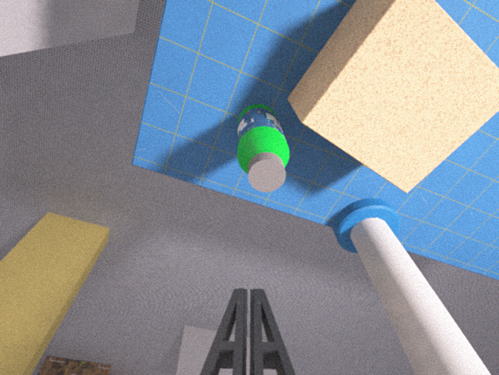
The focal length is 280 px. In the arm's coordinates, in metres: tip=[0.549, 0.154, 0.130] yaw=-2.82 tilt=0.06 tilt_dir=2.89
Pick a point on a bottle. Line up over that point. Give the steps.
Bottle: at (262, 148)
Where the gripper would land: (242, 143)
Error right in the picture ≈ 0.016 m
Error up in the picture ≈ 0.003 m
Picture right, in the arm's axes = (cos(yaw), sin(yaw)) = (cos(-2.82), sin(-2.82)) = (-0.949, -0.316)
Picture up, in the arm's axes = (-sin(yaw), cos(yaw)) = (0.316, -0.949)
Move = error right × picture right + error up × picture up = 0.016 × (-0.949, -0.316) + 0.003 × (0.316, -0.949) = (-0.014, -0.008) m
Target = tip + move = (0.549, 0.154) + (-0.014, -0.008) = (0.535, 0.146) m
Length of the move = √((-0.014)² + (-0.008)²) = 0.016 m
Already lined up (within 0.02 m)? 0.016 < 0.02, so yes
